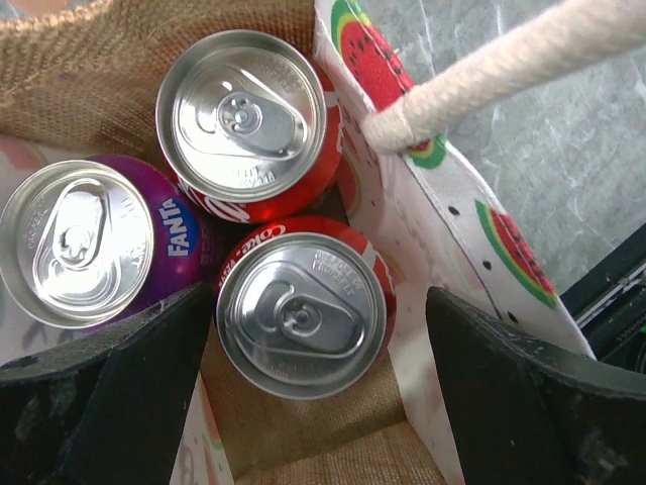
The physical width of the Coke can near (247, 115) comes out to 6 cm.
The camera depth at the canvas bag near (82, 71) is 11 cm.
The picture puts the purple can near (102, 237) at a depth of 13 cm.
